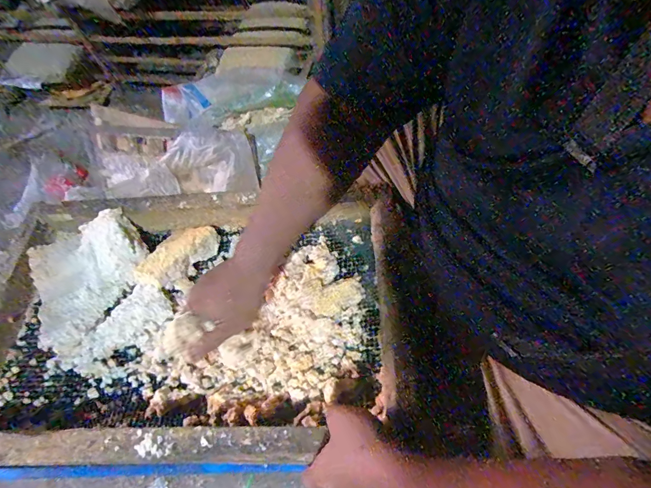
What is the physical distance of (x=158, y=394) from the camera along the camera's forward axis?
1.556ft

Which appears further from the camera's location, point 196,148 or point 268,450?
point 196,148

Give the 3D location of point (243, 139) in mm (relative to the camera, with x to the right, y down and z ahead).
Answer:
(-172, -220, 742)

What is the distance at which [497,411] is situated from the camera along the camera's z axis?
354 mm

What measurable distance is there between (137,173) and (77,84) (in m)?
0.639

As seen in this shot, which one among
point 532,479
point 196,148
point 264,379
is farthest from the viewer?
point 196,148

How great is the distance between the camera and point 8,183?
1228mm

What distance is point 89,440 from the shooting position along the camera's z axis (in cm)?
40.6

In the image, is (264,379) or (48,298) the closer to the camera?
(264,379)

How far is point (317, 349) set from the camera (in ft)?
1.625

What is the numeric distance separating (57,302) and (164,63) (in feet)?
3.101

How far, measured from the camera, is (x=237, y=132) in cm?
75.1

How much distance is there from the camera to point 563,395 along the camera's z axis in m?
0.323

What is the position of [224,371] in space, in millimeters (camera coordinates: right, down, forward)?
(-143, 181, 503)

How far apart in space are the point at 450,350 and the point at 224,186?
1.890 feet

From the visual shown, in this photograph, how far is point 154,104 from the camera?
1351 millimetres

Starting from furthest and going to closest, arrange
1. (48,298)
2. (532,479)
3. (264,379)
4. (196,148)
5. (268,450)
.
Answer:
(196,148), (48,298), (264,379), (268,450), (532,479)

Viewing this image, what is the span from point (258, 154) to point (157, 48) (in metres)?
0.660

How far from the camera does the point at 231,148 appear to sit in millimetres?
741

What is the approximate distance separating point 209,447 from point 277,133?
0.602m

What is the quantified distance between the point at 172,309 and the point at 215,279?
3.06 inches

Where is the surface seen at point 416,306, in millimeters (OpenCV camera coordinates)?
(120, 82, 467)

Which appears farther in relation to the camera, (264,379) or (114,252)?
(114,252)
